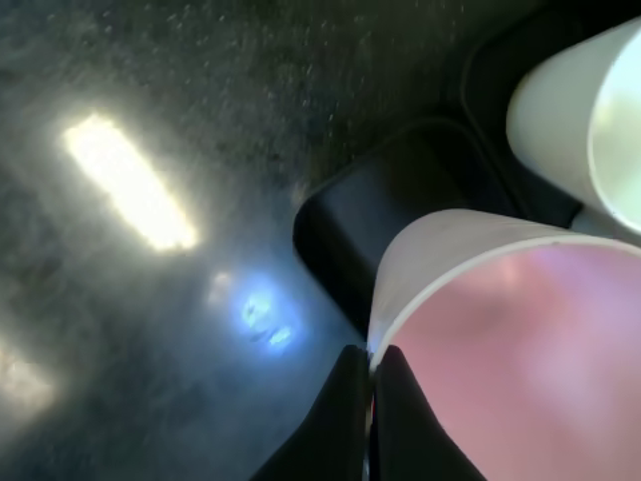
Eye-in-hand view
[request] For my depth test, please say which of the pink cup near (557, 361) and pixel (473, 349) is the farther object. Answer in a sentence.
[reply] Of the pink cup near (557, 361) and pixel (473, 349), the camera is farther from pixel (473, 349).
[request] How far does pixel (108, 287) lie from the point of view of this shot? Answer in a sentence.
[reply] The estimated depth of pixel (108, 287) from the camera is 219 mm.
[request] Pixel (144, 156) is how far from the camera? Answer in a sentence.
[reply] Relative to the camera, pixel (144, 156) sits at a depth of 206 mm.
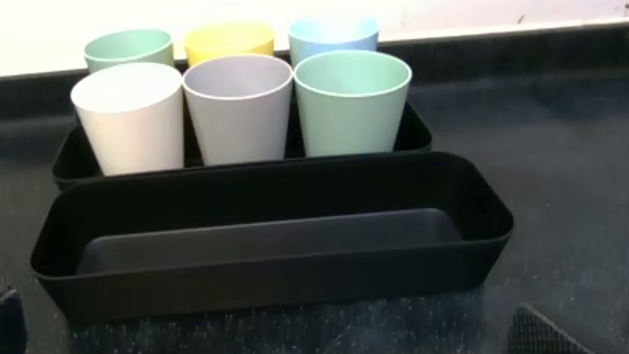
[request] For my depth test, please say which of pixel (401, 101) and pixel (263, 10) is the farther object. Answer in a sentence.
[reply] Of pixel (401, 101) and pixel (263, 10), the camera is farther from pixel (263, 10).
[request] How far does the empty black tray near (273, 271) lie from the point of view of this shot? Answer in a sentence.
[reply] The estimated depth of the empty black tray near (273, 271) from the camera is 266 mm.
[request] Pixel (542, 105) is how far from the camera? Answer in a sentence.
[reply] Relative to the camera, pixel (542, 105) sits at a depth of 486 mm.
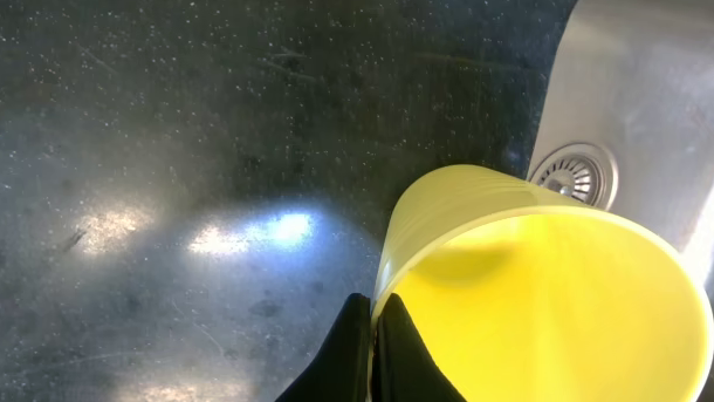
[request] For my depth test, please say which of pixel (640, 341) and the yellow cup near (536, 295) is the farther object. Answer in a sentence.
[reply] Of pixel (640, 341) and the yellow cup near (536, 295), the camera is farther from the yellow cup near (536, 295).
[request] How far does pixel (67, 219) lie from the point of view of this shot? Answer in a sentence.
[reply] The estimated depth of pixel (67, 219) from the camera is 127 mm.
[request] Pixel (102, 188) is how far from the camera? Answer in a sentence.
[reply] Relative to the camera, pixel (102, 188) sits at a depth of 127 mm.
